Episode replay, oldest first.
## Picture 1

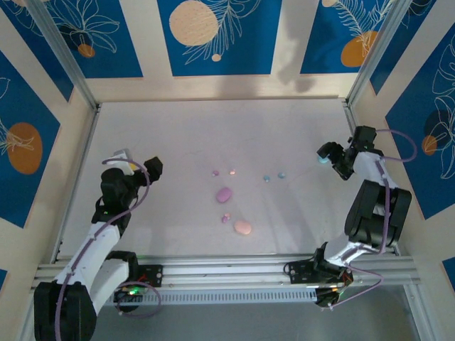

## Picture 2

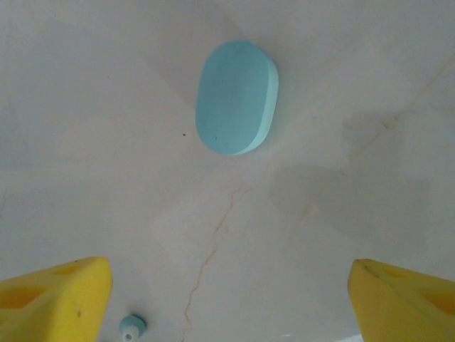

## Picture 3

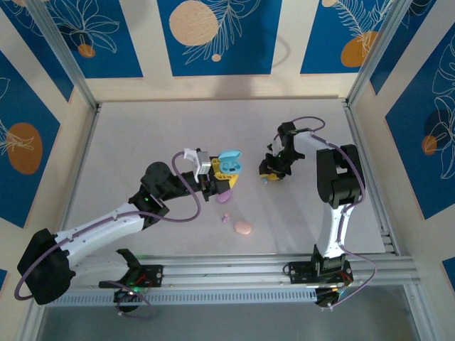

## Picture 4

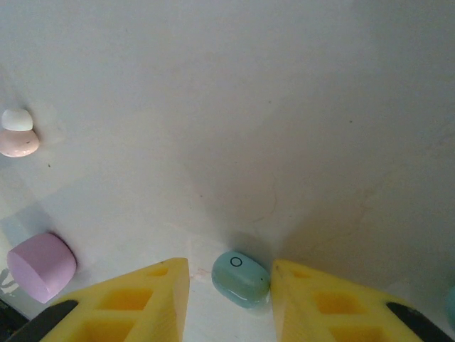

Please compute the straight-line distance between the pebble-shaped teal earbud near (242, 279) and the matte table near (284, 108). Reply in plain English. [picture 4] Around 5.7 centimetres.
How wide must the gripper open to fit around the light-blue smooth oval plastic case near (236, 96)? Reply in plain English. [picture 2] About 4.3 centimetres, judging by the image.
